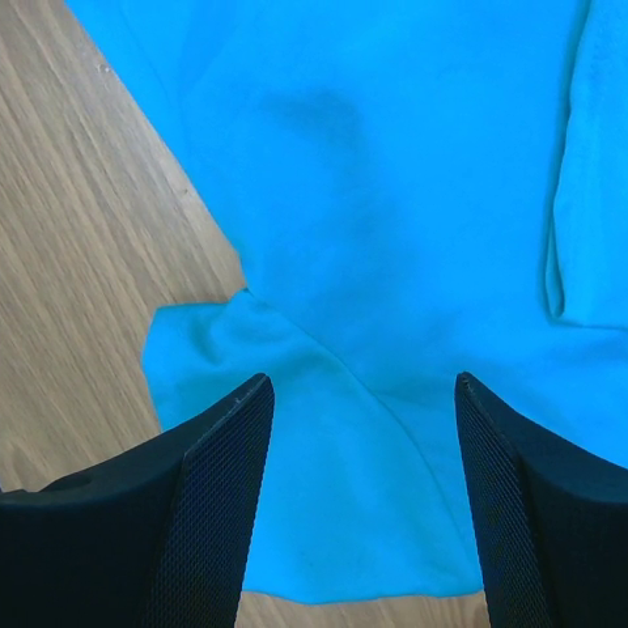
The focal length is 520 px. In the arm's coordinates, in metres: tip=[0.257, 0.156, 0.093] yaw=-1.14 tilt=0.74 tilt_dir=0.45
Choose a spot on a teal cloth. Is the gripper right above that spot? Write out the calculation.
Teal cloth: pixel (370, 147)
Spot straight below the gripper: (369, 339)
Error right in the image ≈ 0.000 m
Error up in the image ≈ 0.080 m
Image right, in the arm's axes = (cos(yaw), sin(yaw)) = (cos(-1.14), sin(-1.14)) = (0.418, -0.909)
Image up, in the arm's axes = (-sin(yaw), cos(yaw)) = (0.909, 0.418)
Move = error right * image right + error up * image up = 0.000 * (0.418, -0.909) + 0.080 * (0.909, 0.418) = (0.073, 0.033) m
New position = tip + move = (0.257, 0.156) + (0.073, 0.033) = (0.330, 0.189) m
Distance to move = sqrt(0.073^2 + 0.033^2) = 0.080 m
Lined up (within 0.02 m)? 0.080 >= 0.02, so no
